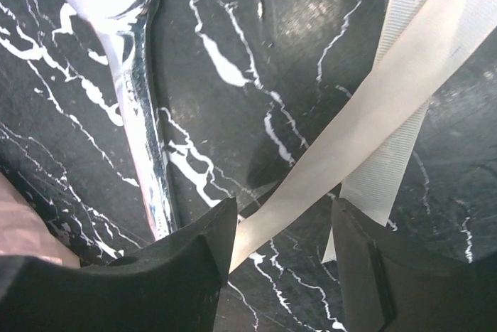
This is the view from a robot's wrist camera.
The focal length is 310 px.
Q1. sideways move needed to align with the spanner at [139, 97]? (Unit: inches) No need to be exact. Reply in plain English.
A1. 3 inches to the left to line up with the spanner at [139, 97].

